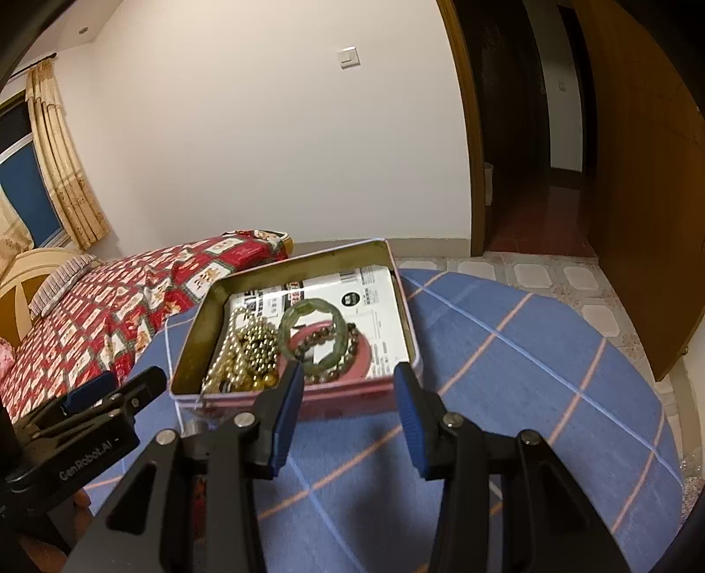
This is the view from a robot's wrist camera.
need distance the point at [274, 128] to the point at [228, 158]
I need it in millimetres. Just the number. 368
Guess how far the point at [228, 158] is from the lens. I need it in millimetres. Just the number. 1288
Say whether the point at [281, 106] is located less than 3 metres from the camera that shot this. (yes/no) Yes
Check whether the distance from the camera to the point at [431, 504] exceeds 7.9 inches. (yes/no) No
